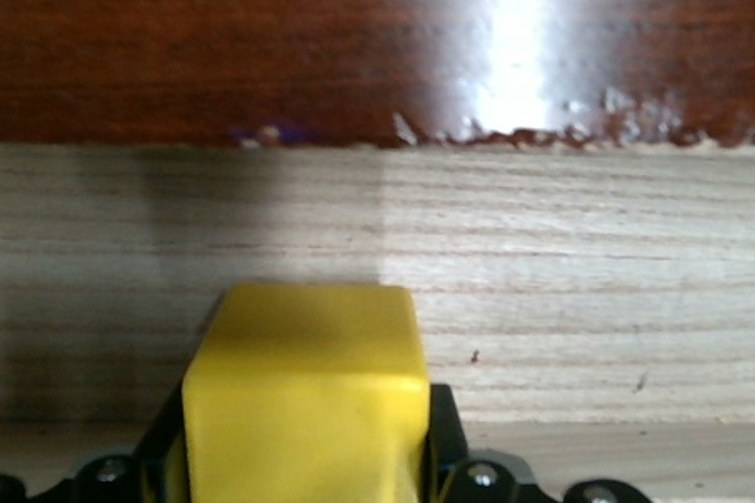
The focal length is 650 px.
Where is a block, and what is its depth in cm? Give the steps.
Position in the image: (307, 388)
Edge pixels: (187, 432), (425, 432)
Apparent span = 425 - 187 = 238 px
Real span ≈ 4.9 cm
Depth = focal length · real span / apparent span = 650 · 4.9 / 238 = 13.4 cm
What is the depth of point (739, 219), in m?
0.198
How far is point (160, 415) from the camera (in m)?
0.138
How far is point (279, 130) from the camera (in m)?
0.100
